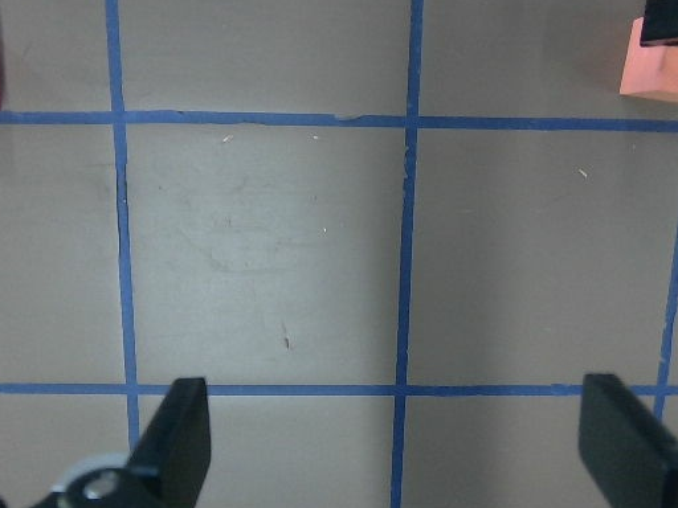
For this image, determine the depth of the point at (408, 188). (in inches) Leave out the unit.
20.4
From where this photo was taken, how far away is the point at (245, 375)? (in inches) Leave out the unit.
21.7
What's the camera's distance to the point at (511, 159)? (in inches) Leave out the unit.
20.2
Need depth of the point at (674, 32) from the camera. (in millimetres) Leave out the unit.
357
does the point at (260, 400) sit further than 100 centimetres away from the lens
no
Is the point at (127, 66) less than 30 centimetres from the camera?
no
